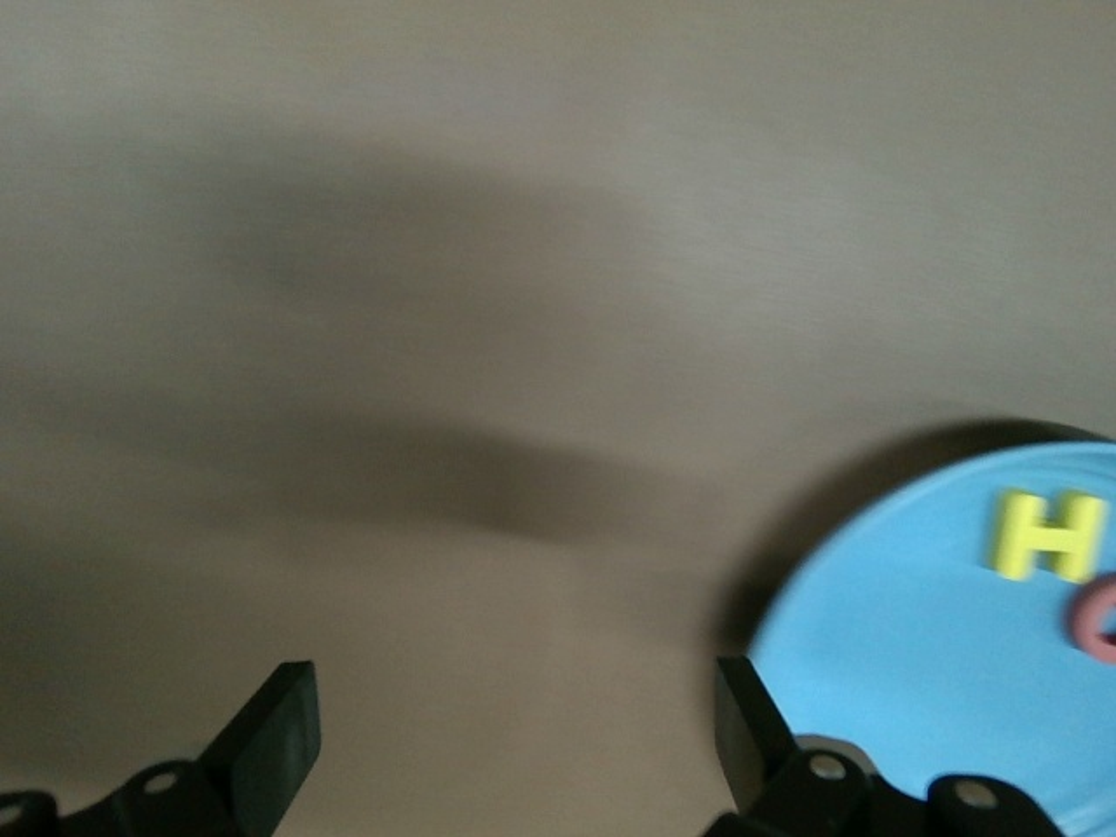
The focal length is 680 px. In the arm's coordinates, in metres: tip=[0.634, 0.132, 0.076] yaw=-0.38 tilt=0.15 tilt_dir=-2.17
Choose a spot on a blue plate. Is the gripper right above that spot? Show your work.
Blue plate: pixel (897, 646)
Spot straight below the gripper: (536, 530)
Error right in the image ≈ 0.132 m
Error up in the image ≈ -0.044 m
Image right, in the arm's axes = (cos(yaw), sin(yaw)) = (cos(-0.38), sin(-0.38)) = (0.929, -0.371)
Image up, in the arm's axes = (-sin(yaw), cos(yaw)) = (0.371, 0.929)
Move = error right · image right + error up · image up = 0.132 · (0.929, -0.371) + (-0.044) · (0.371, 0.929) = (0.106, -0.090) m
Target = tip + move = (0.634, 0.132) + (0.106, -0.090) = (0.740, 0.042) m
Distance to move = √(0.106² + (-0.090)²) = 0.139 m
Lined up (within 0.02 m)? 0.139 ≥ 0.02, so no
